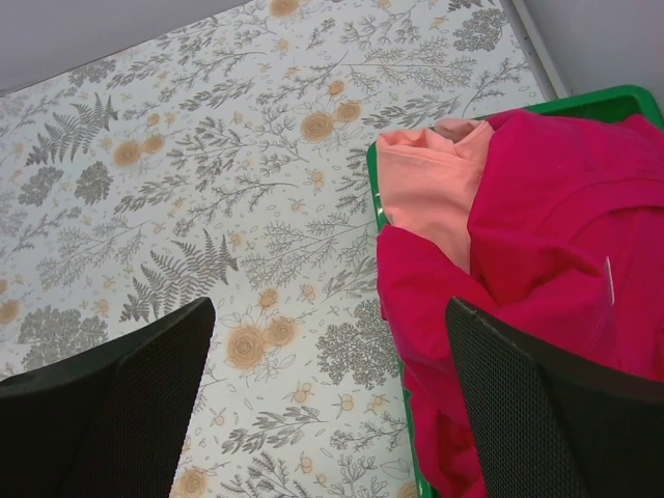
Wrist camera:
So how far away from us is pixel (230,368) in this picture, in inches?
16.7 inches
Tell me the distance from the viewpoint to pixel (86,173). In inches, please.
21.4 inches
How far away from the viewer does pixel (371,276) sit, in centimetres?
41.8 centimetres
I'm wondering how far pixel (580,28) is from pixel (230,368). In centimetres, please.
49.4 centimetres
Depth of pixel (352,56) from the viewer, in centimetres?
49.8 centimetres
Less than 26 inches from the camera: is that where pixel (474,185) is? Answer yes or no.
Yes
